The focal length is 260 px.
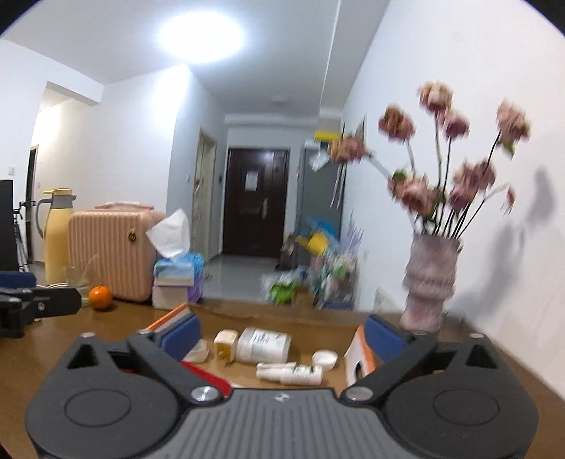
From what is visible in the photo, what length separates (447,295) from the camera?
0.52m

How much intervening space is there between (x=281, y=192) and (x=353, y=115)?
2.36 meters

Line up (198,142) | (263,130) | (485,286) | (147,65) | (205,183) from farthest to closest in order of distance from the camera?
(263,130) > (205,183) > (198,142) > (147,65) > (485,286)

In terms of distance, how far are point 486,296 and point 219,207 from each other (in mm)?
4603

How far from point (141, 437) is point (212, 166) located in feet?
14.43

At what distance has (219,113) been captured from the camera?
3.90 m

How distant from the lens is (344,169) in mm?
2940

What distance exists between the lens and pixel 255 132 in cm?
453.7

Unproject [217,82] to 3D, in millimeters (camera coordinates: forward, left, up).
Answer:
(2931, 899, 2347)

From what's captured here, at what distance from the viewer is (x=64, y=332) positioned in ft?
1.26

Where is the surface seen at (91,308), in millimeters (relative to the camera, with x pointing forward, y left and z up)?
(519, 482, -133)

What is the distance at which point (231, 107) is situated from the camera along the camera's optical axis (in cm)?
388.4

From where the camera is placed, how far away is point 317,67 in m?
2.48

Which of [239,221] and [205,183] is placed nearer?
[205,183]

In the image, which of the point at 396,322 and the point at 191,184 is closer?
the point at 396,322

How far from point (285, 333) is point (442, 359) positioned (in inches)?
15.49

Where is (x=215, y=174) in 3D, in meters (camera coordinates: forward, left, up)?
(4.230, 1.168, 1.377)

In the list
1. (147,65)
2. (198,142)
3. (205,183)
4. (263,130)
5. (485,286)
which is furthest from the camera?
(263,130)

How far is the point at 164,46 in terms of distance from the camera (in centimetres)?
189.2

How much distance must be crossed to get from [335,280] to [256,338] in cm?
180.3

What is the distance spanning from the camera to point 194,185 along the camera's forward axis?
349.8 cm

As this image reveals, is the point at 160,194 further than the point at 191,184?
No

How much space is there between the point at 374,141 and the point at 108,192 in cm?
293.2
